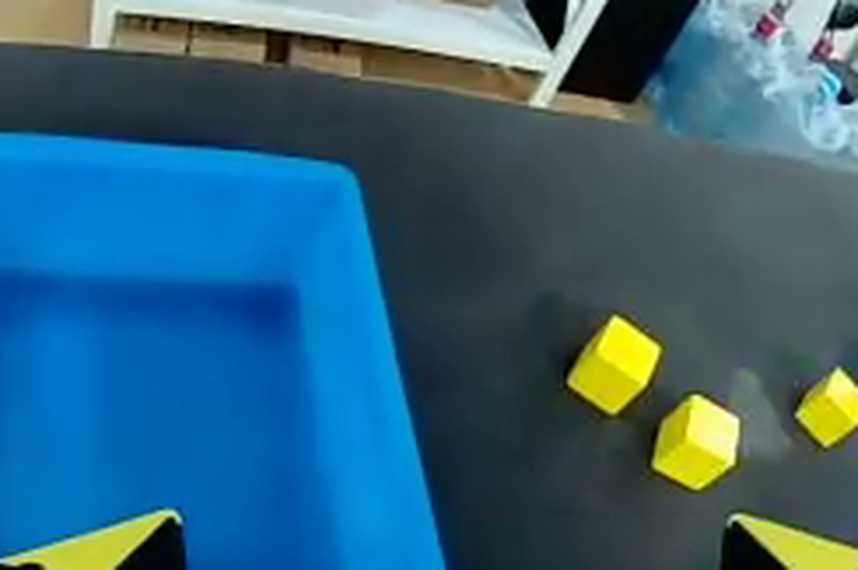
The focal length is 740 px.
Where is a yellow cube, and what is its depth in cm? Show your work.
Pixel: (614, 365)
Edge pixels: (593, 400), (640, 330)
Apparent size = √((640 − 593)² + (400 − 330)²) = 84 px
Physical size ≈ 4.1 cm
Distance from the camera = focal length × physical size / apparent size = 740 × 4.1 / 84 = 36.1 cm
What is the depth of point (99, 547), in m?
0.088
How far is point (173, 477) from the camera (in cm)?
24.9
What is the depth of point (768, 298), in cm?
47.5
